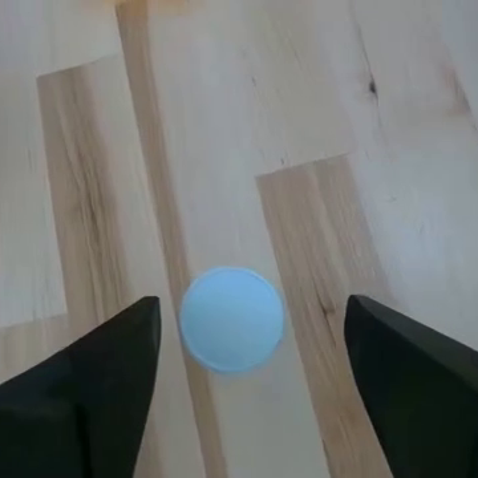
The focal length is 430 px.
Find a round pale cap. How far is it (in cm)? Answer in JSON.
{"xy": [233, 319], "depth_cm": 10.8}
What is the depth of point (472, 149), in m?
0.17
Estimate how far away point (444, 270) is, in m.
0.16
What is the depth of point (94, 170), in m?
0.19
